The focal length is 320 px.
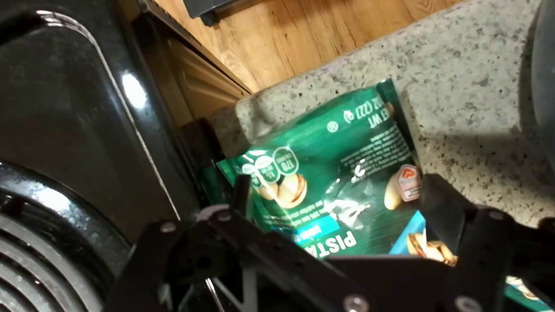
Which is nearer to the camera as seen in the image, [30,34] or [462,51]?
[30,34]

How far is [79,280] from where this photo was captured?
16.6 cm

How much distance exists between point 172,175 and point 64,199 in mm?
61

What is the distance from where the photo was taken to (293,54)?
40.08 inches

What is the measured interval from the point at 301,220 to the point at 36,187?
0.142m

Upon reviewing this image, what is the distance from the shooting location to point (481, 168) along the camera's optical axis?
8.52 inches

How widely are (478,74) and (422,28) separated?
0.048 m

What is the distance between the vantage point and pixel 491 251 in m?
0.090

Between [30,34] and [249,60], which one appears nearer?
[30,34]

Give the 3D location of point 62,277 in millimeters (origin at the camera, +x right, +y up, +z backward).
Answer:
(-114, -64, -167)

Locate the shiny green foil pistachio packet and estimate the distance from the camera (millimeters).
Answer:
(334, 160), 163 millimeters

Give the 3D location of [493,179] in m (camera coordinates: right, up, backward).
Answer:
(0.146, -0.015, -0.217)

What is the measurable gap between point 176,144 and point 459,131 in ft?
0.596

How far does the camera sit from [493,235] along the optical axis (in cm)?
9.8

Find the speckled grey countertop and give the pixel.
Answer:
[463, 95]

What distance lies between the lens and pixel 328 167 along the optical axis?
0.163 metres

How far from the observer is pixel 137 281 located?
0.084m

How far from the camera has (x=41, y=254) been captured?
164 millimetres
